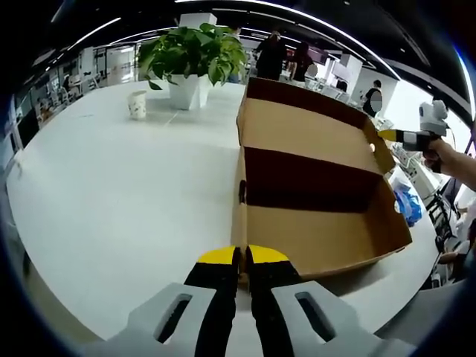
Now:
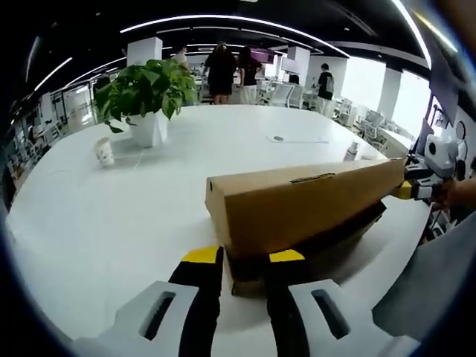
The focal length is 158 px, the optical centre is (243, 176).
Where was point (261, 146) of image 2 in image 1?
hidden
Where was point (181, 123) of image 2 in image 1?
[223, 96]
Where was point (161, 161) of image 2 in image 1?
[195, 124]
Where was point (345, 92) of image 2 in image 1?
[388, 114]
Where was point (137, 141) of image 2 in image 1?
[173, 102]
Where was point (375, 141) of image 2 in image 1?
[405, 172]
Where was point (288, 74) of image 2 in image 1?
[337, 79]
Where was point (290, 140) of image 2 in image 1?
hidden
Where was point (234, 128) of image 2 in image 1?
hidden
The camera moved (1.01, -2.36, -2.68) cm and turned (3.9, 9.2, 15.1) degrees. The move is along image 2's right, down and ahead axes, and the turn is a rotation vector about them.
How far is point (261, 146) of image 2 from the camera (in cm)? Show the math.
In image 1: hidden, so can't triangulate
Estimated depth ≈ 52.2 cm
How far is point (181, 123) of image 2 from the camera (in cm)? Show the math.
In image 1: (223, 96)
Lens distortion: too large to triangulate
Estimated depth ≈ 67.1 cm
